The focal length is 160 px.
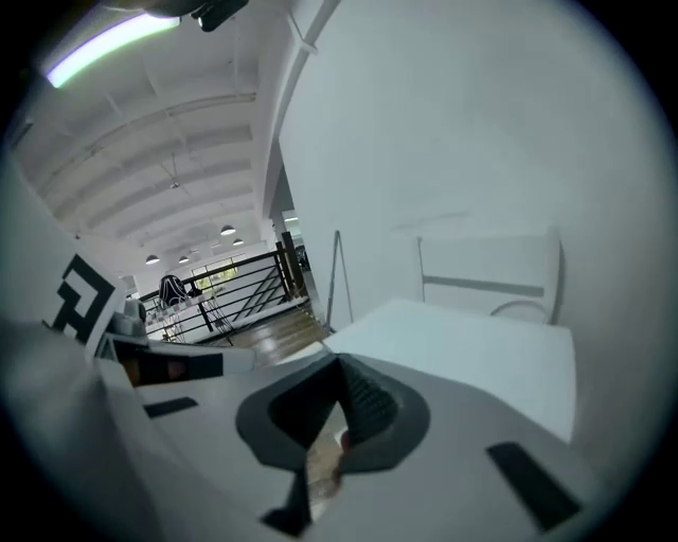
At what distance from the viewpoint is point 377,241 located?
61.8 centimetres

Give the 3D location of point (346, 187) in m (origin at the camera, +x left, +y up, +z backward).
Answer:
(-0.029, 0.384, -0.674)

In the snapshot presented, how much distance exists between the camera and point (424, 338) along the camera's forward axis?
275 millimetres

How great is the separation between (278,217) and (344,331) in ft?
13.564

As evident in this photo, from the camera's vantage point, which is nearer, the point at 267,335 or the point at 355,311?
the point at 355,311

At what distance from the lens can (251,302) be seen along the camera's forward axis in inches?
96.05

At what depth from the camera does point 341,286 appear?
1.027 m

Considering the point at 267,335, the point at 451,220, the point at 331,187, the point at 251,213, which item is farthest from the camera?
the point at 251,213

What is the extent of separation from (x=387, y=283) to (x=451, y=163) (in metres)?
0.466

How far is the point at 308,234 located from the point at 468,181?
113.9 cm

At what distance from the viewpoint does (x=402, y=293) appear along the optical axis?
583 millimetres

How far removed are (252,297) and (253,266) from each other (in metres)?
0.520

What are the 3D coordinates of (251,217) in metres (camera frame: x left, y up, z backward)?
(2.900, 1.799, -4.681)

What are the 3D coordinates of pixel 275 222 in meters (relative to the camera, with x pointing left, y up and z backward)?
(1.658, 1.280, -3.846)

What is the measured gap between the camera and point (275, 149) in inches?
57.20

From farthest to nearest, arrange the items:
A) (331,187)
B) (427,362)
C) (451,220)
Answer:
(331,187), (451,220), (427,362)

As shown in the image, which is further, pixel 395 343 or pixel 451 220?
pixel 451 220

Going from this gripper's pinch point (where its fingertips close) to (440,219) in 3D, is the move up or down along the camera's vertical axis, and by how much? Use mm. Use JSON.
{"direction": "up", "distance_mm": 195}

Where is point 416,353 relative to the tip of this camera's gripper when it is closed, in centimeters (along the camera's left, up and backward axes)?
(-13.9, -8.7, -14.0)

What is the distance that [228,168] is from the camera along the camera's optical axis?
294.6cm

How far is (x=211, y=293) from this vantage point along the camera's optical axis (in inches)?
60.89

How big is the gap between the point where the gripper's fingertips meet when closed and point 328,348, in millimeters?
246

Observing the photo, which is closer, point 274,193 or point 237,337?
point 237,337

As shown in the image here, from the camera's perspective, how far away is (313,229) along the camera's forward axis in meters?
1.163

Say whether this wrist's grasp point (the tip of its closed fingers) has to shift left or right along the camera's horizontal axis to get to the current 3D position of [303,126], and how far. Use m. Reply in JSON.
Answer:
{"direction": "left", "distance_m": 0.233}

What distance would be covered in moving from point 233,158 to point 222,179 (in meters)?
0.816

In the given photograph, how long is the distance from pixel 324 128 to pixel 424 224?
2.336 ft
